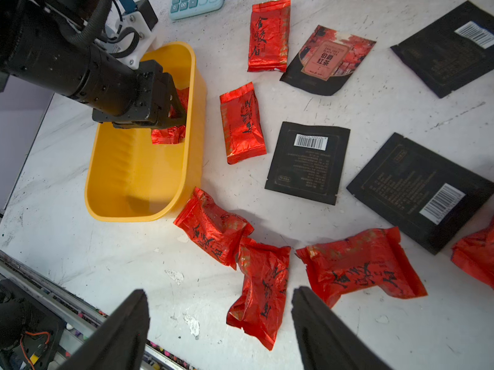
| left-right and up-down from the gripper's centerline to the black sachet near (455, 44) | right 0.25 metres; up 0.11 metres |
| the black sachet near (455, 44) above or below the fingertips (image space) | above |
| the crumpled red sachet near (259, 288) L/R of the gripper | right |
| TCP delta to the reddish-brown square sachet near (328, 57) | right 0.14 metres; up 0.10 metres; forward 0.25 metres |
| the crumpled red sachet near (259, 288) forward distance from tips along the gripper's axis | 0.08 metres |
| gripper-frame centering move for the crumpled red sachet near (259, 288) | right 0.04 metres; down 0.09 metres |
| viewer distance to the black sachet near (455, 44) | 0.22 metres |
